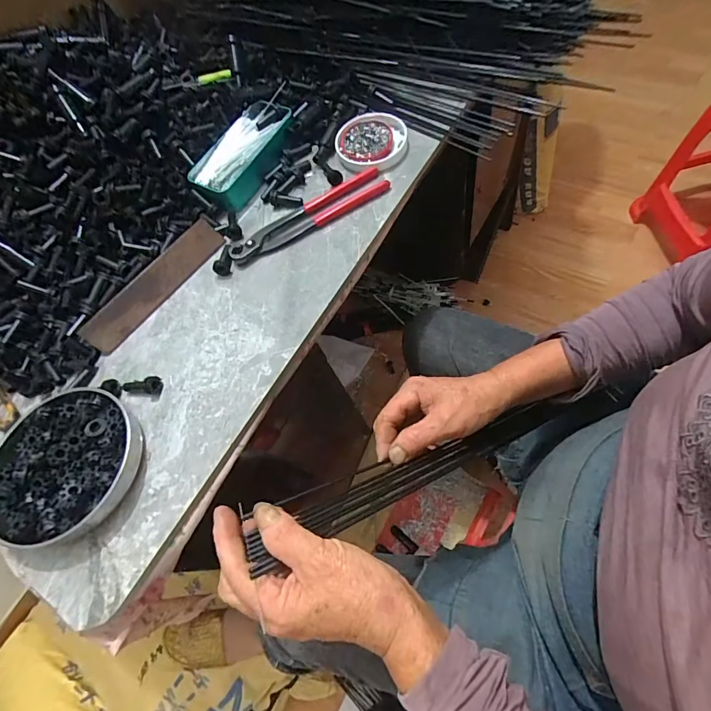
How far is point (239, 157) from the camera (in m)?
0.498
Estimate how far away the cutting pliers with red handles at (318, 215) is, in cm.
48.6
